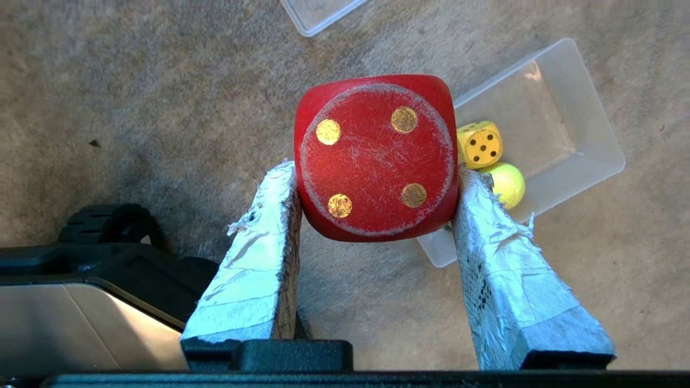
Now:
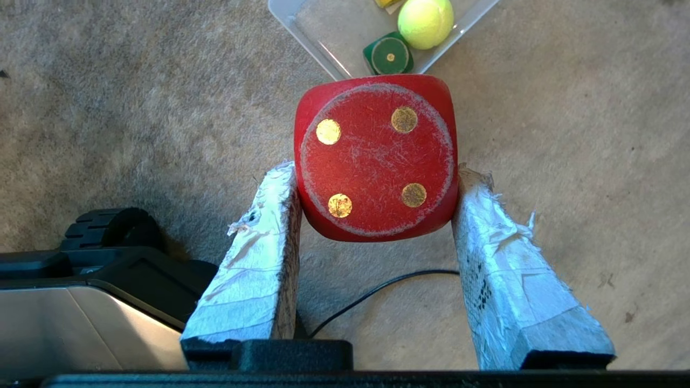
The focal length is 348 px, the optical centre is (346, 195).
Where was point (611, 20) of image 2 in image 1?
[649, 209]
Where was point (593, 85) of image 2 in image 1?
[621, 256]
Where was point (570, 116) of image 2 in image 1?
[596, 276]
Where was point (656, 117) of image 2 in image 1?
[667, 290]
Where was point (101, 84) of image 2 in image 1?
[185, 170]
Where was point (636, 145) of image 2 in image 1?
[645, 309]
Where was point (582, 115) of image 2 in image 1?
[606, 277]
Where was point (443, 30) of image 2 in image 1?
[513, 204]
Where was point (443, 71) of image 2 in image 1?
hidden
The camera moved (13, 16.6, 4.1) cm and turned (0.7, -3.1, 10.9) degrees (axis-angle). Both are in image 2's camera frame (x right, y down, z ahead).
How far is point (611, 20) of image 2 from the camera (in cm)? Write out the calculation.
In image 1: (649, 209)
Lens distortion: small
Corrected for the turn = (649, 209) rotated by (-0.7, 3.1, -10.9) degrees = (681, 152)
Shift in y = 152 − 20 = 132 px
Pixels from centre = 152 − 195 = -43 px
Depth = (focal length × move down − pixels from centre × move ahead) ÷ shift = (348 × 16.6 − (-43) × 4.1) ÷ 132 = (5776.8 − (-176.3)) ÷ 132 = 5953.1 ÷ 132 = 45.1 cm
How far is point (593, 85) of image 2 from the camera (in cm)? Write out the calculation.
In image 1: (621, 256)
Lens distortion: small
Corrected for the turn = (621, 256) rotated by (-0.7, 3.1, -10.9) degrees = (661, 206)
Shift in y = 206 − 85 = 121 px
Pixels from centre = 206 − 195 = 11 px
Depth = (focal length × move down − pixels from centre × move ahead) ÷ shift = (348 × 16.6 − 11 × 4.1) ÷ 121 = (5776.8 − 45.1) ÷ 121 = 5731.7 ÷ 121 = 47.4 cm
